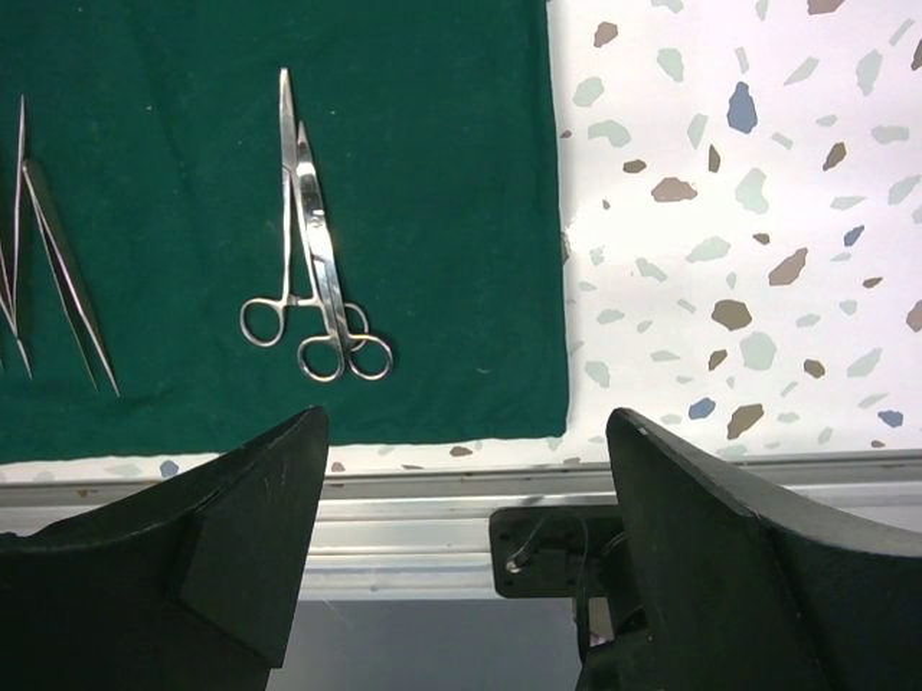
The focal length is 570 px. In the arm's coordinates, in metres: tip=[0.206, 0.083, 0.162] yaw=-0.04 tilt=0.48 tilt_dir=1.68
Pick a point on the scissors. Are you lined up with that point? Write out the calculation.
Scissors: pixel (298, 172)
Spot straight below the gripper: (493, 272)
Gap right in the image: about -0.094 m
Gap up in the image: about 0.050 m
Image right, in the arm's axes = (cos(yaw), sin(yaw)) = (cos(-0.04), sin(-0.04)) = (0.999, -0.040)
Image up, in the arm's axes = (-sin(yaw), cos(yaw)) = (0.040, 0.999)
Move = gap right * image right + gap up * image up = -0.094 * (0.999, -0.040) + 0.050 * (0.040, 0.999) = (-0.092, 0.054) m
Target = tip + move = (0.206, 0.083) + (-0.092, 0.054) = (0.114, 0.137) m
Length of the move = sqrt((-0.092)^2 + 0.054^2) = 0.107 m
Lined up (within 0.02 m)? 0.107 >= 0.02, so no
